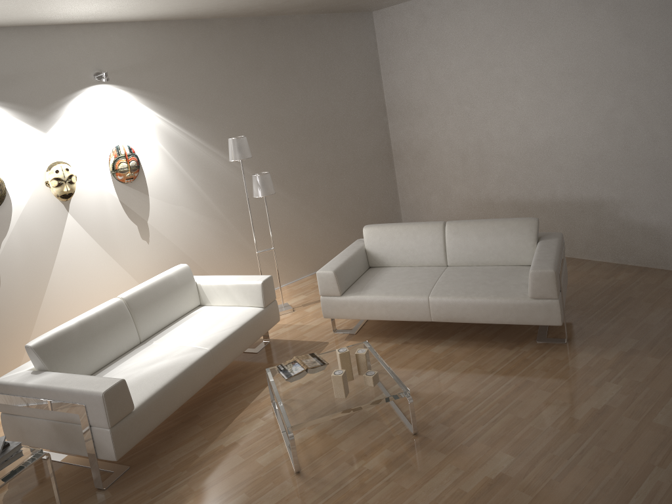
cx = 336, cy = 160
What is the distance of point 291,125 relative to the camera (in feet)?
20.1

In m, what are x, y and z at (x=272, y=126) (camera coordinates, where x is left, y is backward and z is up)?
(0.66, -5.97, 0.35)

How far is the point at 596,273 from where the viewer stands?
507cm

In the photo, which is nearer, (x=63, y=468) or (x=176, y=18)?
(x=63, y=468)

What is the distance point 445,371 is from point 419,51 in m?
3.77

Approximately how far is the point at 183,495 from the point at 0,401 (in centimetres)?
126

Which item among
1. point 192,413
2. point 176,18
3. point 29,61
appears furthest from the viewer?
point 176,18

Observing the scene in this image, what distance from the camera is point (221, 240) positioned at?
5575mm

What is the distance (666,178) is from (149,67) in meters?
4.54

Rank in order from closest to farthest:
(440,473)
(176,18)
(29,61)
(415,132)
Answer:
(440,473)
(29,61)
(176,18)
(415,132)

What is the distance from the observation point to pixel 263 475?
3039mm

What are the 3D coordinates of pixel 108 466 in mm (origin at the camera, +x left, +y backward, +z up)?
(1315, -3324, -1771)

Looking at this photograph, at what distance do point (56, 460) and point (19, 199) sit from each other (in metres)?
1.95

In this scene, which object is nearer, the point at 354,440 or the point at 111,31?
the point at 354,440

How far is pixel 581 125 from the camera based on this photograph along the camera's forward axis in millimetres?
5249

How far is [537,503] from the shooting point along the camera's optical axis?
2.56 m

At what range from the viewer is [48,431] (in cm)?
323

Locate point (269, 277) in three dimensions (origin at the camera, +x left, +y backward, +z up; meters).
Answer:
(0.52, -4.53, -0.92)

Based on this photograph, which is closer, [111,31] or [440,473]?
[440,473]

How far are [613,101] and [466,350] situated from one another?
8.38 ft

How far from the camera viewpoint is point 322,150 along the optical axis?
640 cm

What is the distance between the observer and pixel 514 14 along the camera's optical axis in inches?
218

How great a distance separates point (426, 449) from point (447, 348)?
1143 millimetres
